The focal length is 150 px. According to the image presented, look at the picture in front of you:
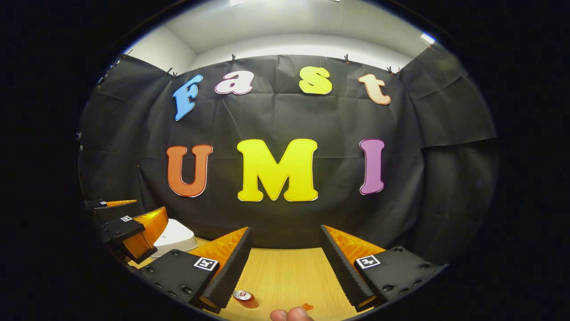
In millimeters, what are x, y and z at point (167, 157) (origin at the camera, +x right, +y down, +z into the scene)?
(-657, -48, 591)

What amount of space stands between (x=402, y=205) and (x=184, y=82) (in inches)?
64.66

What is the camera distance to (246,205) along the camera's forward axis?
597mm

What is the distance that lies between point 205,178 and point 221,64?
2.727ft

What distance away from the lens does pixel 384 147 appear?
626 mm

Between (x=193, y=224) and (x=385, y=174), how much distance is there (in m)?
1.05

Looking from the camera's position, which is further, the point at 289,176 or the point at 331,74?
the point at 331,74

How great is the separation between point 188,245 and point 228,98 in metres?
0.75

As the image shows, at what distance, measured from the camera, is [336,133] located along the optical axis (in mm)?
634

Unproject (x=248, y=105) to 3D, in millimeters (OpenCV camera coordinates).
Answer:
(-183, -333, 641)

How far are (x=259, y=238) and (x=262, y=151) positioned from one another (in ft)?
1.60

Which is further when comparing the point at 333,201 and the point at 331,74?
the point at 331,74

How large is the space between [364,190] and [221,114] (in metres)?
0.83

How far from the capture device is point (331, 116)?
2.131ft

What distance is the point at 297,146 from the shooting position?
61.6cm

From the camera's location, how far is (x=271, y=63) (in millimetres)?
680

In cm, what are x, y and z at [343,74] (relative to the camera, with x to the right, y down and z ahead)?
(38.1, -67.6, 70.0)

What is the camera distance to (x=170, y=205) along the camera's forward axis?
0.56 meters

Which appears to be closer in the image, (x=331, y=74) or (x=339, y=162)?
(x=339, y=162)

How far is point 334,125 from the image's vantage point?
25.23 inches

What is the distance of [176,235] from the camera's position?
0.28 m
